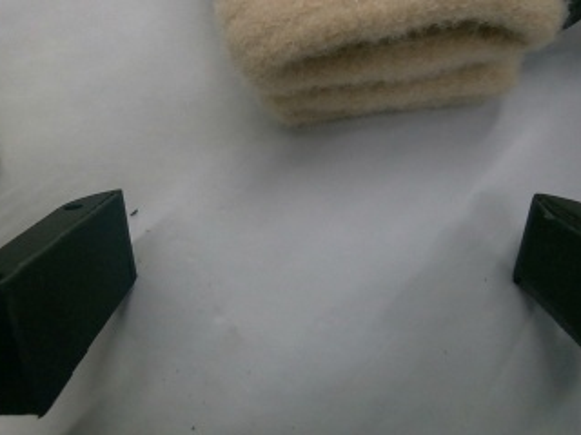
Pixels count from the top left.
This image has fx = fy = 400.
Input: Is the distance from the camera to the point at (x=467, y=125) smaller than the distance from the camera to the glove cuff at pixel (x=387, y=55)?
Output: no
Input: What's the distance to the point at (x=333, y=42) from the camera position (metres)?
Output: 0.081 m
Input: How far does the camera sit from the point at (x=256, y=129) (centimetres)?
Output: 11.5 cm
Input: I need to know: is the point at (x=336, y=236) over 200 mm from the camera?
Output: no
